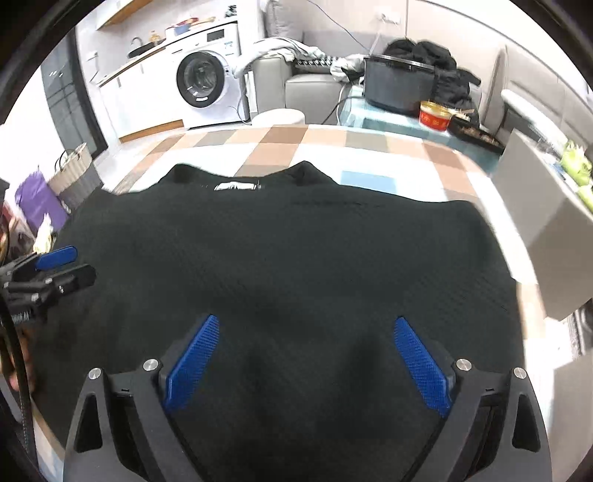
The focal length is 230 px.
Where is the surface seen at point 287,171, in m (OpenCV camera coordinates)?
(-0.021, -0.101, 0.263)

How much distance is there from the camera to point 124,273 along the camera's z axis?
16.8 centimetres

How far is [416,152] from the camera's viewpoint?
30.8cm

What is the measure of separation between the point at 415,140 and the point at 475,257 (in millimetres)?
273

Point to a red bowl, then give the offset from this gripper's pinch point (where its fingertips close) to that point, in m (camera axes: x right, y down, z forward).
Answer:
[436, 117], offset (0.451, -0.509, 0.450)

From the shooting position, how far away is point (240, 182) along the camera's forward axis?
0.258 meters

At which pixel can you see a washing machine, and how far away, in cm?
(202, 80), 140.6 cm

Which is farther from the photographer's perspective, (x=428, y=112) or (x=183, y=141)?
(x=428, y=112)

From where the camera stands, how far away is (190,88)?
4.716 ft

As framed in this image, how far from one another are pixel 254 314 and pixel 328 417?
0.277ft

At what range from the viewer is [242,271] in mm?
167

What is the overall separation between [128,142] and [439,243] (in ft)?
10.974

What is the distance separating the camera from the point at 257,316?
15.0cm

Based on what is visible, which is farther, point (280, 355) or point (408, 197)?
point (408, 197)

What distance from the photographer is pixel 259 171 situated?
0.281 meters

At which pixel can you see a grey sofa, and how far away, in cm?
(297, 82), 119.2 cm

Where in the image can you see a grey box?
(545, 223)

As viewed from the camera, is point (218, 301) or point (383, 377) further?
point (218, 301)

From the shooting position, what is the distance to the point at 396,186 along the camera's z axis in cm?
25.5

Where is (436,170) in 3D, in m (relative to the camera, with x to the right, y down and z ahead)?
(0.196, -0.125, 0.279)

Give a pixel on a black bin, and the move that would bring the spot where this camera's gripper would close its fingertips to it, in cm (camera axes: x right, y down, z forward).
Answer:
[398,83], offset (36.6, -70.2, 51.4)

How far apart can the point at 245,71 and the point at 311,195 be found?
156.9cm
